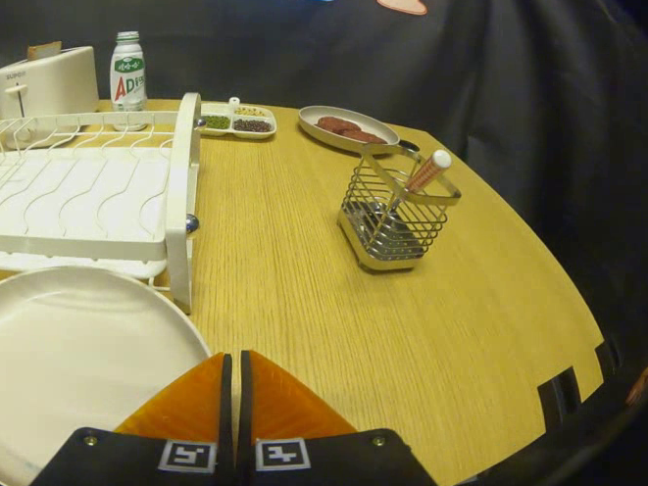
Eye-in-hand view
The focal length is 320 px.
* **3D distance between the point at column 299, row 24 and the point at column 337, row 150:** 489 millimetres
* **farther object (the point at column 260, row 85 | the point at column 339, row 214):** the point at column 260, row 85
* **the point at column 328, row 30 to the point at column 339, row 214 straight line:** 713 millimetres
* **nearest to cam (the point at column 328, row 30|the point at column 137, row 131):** the point at column 137, row 131
